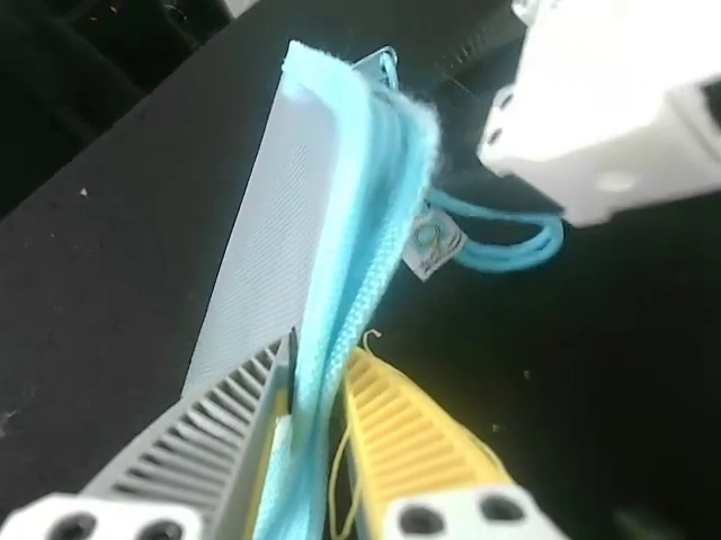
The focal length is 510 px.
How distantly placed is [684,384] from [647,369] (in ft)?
0.05

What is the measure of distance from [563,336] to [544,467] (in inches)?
2.32

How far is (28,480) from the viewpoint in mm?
293

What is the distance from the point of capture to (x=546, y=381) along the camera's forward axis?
233 mm

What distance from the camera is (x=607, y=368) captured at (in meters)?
0.23

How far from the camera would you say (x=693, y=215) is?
236 mm

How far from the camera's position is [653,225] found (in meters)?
0.24

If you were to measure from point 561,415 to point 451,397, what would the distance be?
48mm

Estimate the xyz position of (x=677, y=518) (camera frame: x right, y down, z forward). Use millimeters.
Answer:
(122, 95, 189)

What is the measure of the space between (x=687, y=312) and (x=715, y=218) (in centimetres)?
4.6

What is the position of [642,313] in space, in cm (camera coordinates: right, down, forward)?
(13.1, 2.2, 23.0)

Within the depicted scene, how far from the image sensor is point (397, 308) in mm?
275

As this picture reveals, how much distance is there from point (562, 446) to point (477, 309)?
0.07 meters

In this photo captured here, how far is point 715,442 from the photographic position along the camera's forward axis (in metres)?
0.20

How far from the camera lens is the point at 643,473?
7.94 inches

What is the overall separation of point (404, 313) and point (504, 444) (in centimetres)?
8.0

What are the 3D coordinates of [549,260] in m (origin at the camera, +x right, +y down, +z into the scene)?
(0.099, -0.001, 0.253)

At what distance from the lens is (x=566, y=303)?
9.61 inches
